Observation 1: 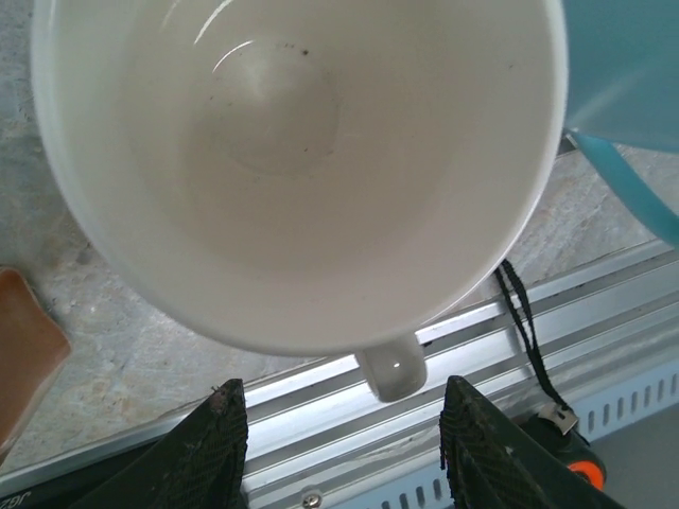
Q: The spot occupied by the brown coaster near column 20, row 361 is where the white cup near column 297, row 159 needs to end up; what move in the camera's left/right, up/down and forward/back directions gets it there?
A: Left by 0.086 metres, then down by 0.069 metres, then back by 0.023 metres
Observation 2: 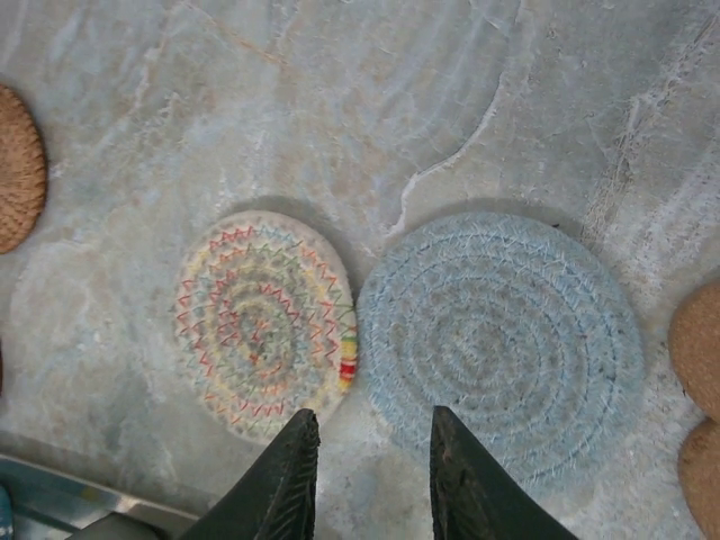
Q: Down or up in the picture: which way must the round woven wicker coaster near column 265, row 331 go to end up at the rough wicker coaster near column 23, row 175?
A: Up
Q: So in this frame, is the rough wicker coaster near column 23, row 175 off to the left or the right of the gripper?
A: Left
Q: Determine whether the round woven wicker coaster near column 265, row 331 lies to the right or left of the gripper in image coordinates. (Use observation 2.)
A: Left
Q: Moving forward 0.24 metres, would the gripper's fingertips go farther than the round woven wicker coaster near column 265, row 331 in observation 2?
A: Yes
